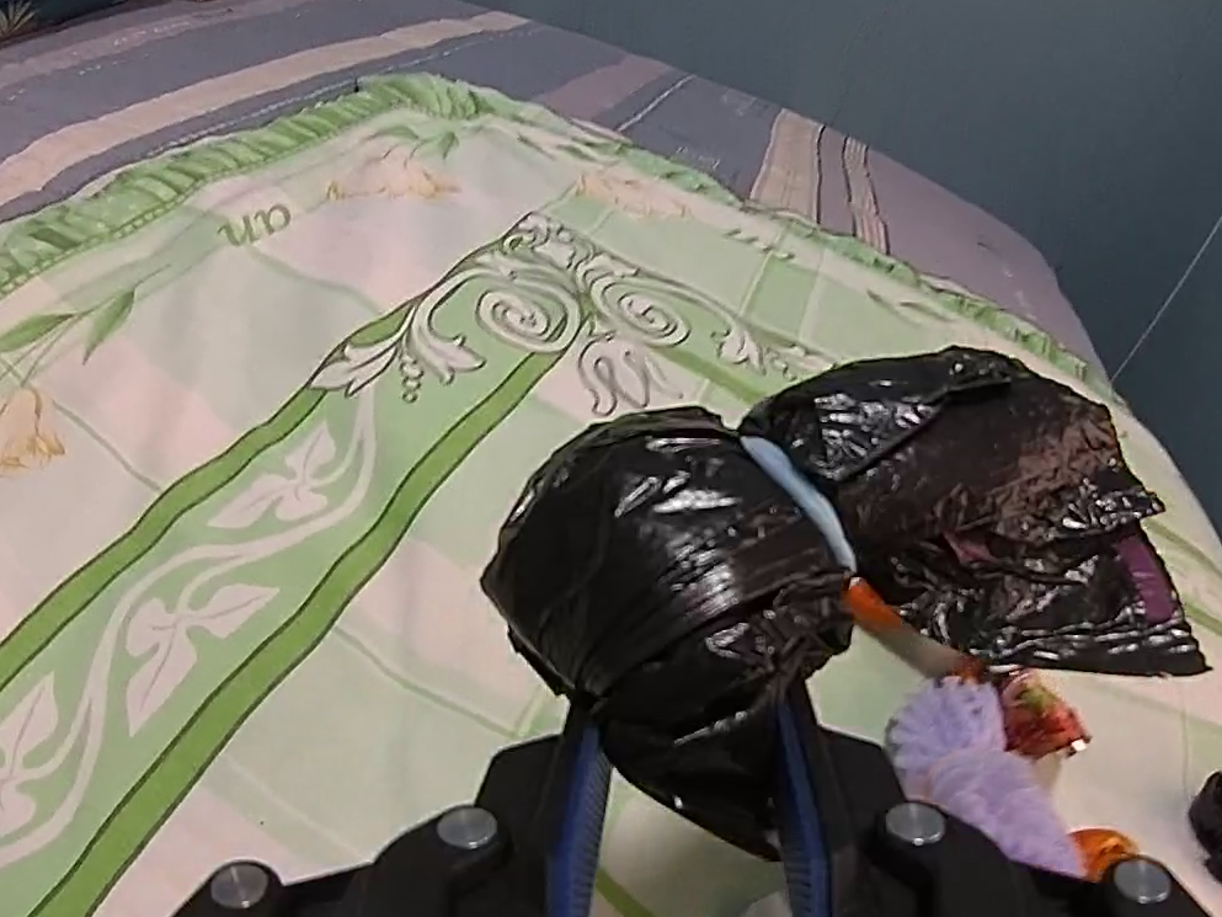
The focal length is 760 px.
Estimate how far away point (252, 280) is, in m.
0.373
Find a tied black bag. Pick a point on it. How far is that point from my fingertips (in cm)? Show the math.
Where the fingertips would meet: pixel (679, 691), depth ≈ 13.1 cm
Tied black bag: pixel (660, 580), depth ≈ 10.0 cm
Ahead = object depth - fingertip depth = 10.0 - 13.1 = -3.1 cm
Right of the fingertips ≈ -0.3 cm
Down from the fingertips ≈ -2.3 cm
Straight-line distance = √(ahead² + right² + down²) = √((-3.1)² + (-0.3)² + (-2.3)²) = 3.9 cm
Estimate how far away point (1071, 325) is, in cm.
103.3
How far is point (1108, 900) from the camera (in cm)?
6.1
